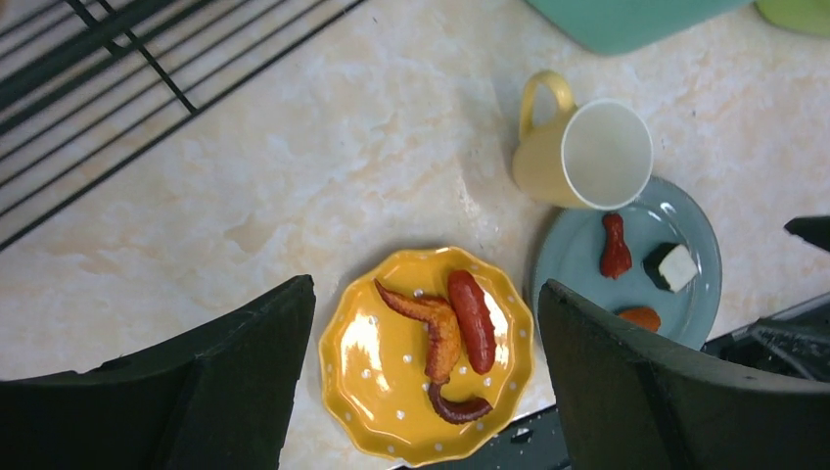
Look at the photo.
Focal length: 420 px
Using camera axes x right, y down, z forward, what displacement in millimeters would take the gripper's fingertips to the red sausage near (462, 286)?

34, 24, 208

